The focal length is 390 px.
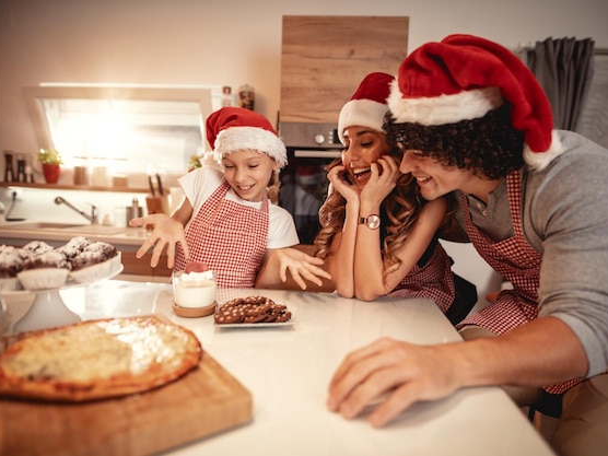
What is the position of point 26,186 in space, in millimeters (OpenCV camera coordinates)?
(-2377, -357, 3457)

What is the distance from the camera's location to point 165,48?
3313 millimetres

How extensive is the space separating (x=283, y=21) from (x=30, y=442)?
2.67 m

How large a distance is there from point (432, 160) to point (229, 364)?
29.5 inches

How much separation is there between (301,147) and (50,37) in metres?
2.57

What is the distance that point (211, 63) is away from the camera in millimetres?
3269

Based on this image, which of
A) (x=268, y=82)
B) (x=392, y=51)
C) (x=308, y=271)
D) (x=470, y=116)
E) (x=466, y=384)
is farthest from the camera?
(x=268, y=82)

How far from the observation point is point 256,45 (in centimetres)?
319

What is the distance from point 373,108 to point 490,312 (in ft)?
2.65

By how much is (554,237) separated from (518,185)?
211 mm

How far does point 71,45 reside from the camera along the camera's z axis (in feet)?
11.3

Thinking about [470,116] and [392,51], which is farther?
[392,51]

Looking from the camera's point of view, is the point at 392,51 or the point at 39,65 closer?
the point at 392,51

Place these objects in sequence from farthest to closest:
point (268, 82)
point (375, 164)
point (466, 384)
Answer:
point (268, 82)
point (375, 164)
point (466, 384)

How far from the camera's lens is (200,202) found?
1769mm

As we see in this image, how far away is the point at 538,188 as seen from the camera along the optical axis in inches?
36.9

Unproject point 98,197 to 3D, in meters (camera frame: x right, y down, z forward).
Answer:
(-1.82, -0.27, 3.56)

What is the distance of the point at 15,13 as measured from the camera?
3480mm

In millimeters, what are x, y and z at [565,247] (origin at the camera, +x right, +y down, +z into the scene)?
(561, 42, 817)

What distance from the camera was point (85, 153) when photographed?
3.57m

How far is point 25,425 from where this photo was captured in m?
0.51

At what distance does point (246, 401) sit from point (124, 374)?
197mm
